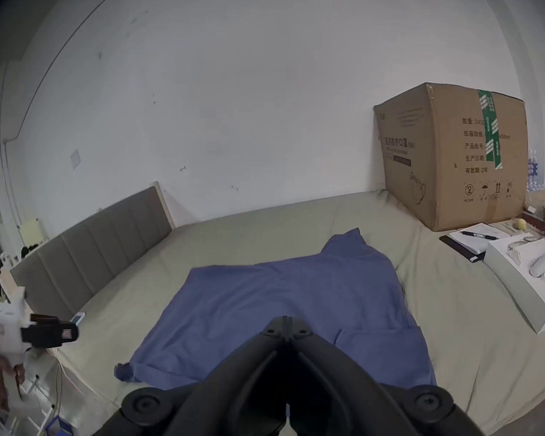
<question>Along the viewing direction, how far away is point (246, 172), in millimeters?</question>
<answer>1249 millimeters</answer>
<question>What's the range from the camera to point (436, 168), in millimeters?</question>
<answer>496 millimeters</answer>
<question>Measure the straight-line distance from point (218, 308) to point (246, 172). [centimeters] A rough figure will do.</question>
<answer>92 centimeters</answer>
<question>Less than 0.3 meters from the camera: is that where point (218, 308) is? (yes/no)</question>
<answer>No</answer>
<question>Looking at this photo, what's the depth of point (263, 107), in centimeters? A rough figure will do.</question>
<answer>109 centimeters</answer>
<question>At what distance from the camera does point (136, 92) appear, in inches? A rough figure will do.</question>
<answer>45 inches</answer>
